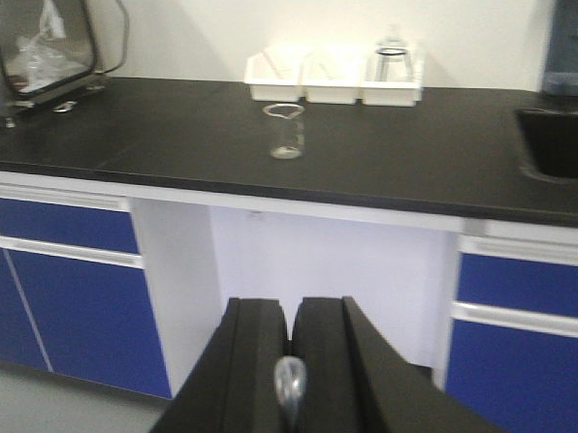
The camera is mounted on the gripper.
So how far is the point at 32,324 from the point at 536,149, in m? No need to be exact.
Approximately 1.37 m.
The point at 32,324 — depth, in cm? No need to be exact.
130 cm.
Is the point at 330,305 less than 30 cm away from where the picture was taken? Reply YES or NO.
YES
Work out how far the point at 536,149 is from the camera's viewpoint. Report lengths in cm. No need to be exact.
Close to 116 cm.
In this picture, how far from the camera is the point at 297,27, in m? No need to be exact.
The depth is 1.43 m.
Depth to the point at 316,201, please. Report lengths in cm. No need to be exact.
About 85 cm.
